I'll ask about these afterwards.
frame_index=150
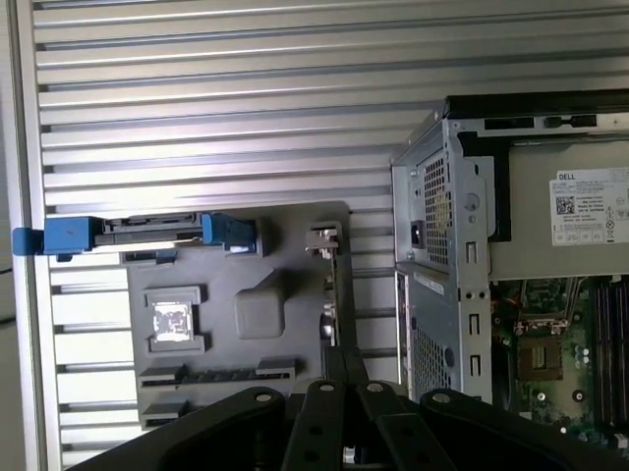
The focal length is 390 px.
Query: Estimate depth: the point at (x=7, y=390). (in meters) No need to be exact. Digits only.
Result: 1.12
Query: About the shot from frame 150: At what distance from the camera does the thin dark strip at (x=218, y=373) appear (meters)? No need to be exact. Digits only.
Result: 0.37
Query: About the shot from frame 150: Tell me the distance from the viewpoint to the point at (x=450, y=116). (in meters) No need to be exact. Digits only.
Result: 0.21
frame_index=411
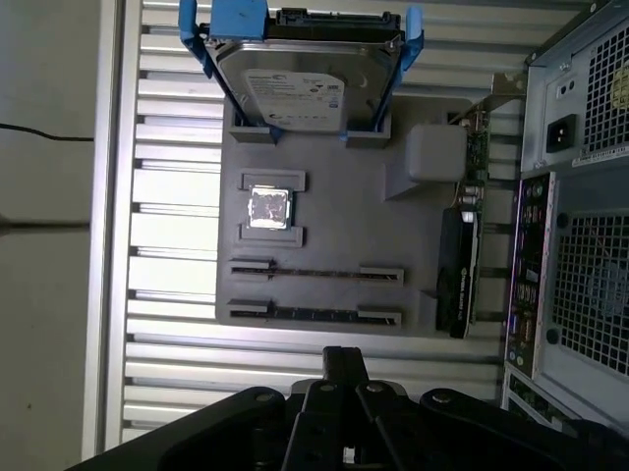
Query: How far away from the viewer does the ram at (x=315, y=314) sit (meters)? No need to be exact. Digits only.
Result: 0.33
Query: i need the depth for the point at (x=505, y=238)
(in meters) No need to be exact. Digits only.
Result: 0.34
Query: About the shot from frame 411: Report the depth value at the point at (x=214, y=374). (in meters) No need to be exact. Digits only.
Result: 0.35
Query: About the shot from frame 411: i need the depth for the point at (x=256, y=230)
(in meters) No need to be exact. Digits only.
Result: 0.33
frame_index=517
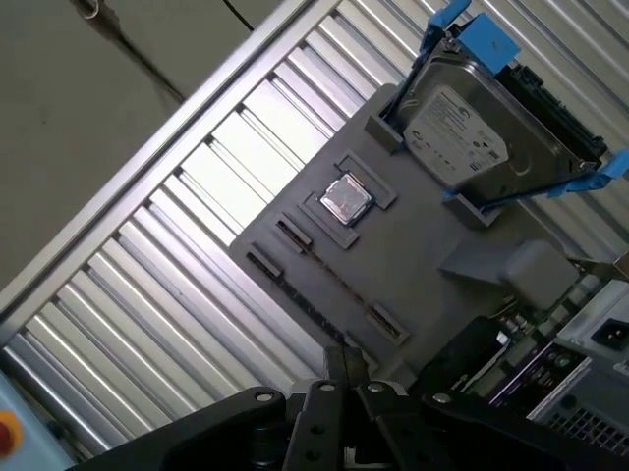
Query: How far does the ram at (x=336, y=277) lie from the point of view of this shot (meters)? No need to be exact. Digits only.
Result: 0.33
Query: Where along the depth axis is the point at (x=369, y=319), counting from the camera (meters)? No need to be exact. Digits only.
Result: 0.32
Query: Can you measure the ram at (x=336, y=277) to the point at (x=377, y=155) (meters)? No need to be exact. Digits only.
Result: 0.11
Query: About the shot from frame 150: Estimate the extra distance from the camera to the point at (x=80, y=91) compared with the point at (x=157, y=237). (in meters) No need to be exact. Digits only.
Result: 0.15
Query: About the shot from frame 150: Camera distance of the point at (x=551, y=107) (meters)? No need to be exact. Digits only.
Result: 0.20
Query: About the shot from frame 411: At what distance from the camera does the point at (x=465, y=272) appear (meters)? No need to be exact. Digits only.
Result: 0.26
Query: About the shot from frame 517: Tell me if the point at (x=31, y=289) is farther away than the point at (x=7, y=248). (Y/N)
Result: N
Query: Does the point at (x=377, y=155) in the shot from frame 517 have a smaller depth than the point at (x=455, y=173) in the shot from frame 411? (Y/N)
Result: N
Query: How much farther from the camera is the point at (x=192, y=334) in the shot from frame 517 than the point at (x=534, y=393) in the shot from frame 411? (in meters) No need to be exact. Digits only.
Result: 0.05
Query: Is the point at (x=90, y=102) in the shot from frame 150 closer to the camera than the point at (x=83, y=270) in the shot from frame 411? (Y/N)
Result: Y
